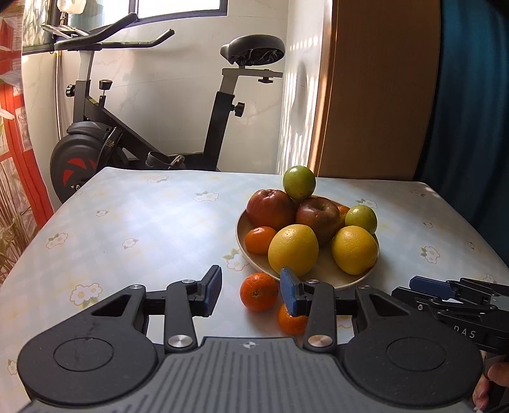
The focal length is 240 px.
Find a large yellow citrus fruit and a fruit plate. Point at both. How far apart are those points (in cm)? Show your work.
Large yellow citrus fruit: pixel (294, 247), depth ≈ 24.2 cm
Fruit plate: pixel (326, 270), depth ≈ 28.0 cm
Difference across the image ≈ 6.0 cm
Depth difference = 28.0 - 24.2 = 3.8 cm
Distance = sqrt(difference across the image^2 + depth difference^2) = sqrt(6.0^2 + 3.8^2) = 7.1 cm
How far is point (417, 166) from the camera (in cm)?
55.3
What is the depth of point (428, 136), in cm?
49.8
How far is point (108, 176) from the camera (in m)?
0.488
